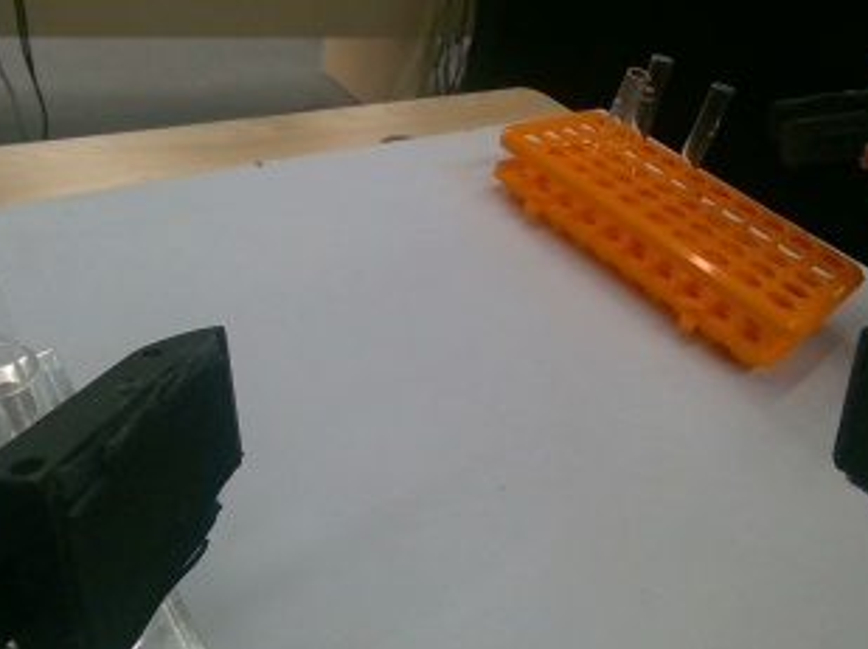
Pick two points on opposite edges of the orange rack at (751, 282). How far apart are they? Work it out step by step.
Real size ≈ 24.1 cm
Opposite edges: (501, 134), (819, 325)
Apparent size = sqrt((819 - 501)^2 + (325 - 134)^2) = 371 px
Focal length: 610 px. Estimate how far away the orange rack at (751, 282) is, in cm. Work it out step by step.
Depth = focal length * real size / apparent size = 610 * 24.1 / 371 = 39.6 cm
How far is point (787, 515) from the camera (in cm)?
29.6
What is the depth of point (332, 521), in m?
0.24
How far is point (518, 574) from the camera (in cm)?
24.0
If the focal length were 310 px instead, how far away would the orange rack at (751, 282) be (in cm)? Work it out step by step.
Depth = focal length * real size / apparent size = 310 * 24.1 / 371 = 20.1 cm
